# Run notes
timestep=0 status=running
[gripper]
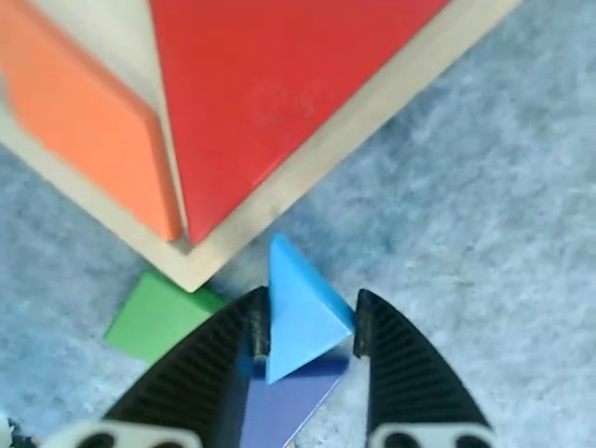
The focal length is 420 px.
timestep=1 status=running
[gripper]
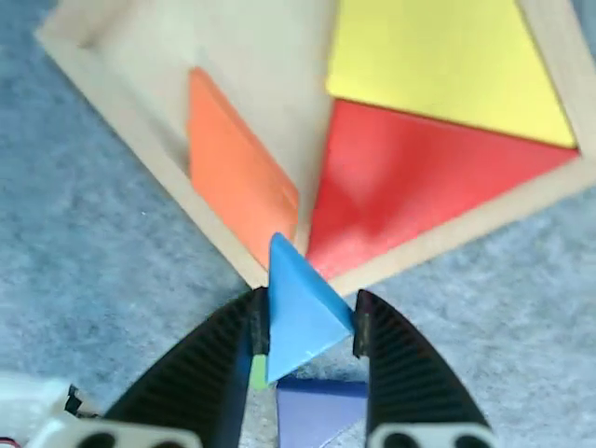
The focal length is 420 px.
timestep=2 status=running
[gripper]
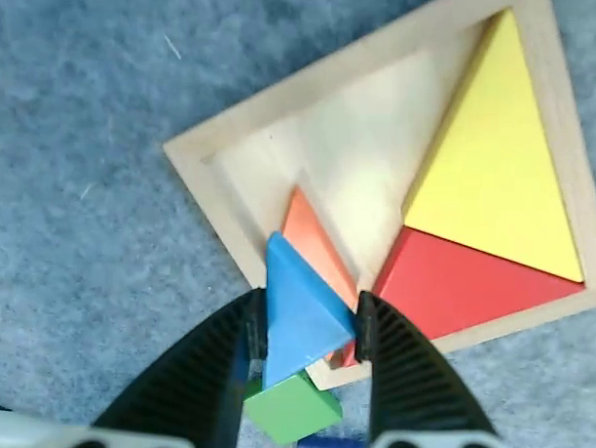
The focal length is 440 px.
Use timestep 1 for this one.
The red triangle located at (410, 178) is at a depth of 12 cm.
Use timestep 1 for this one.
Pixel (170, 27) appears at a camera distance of 12 cm.
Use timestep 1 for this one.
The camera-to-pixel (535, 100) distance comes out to 11 cm.
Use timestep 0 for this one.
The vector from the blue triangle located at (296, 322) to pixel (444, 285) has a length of 5 cm.
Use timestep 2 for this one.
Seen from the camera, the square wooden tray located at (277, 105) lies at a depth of 14 cm.
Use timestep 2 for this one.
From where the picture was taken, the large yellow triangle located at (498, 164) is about 14 cm away.
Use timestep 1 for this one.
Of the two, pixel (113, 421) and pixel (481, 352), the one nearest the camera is pixel (113, 421).
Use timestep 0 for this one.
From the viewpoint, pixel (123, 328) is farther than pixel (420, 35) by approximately 5 cm.
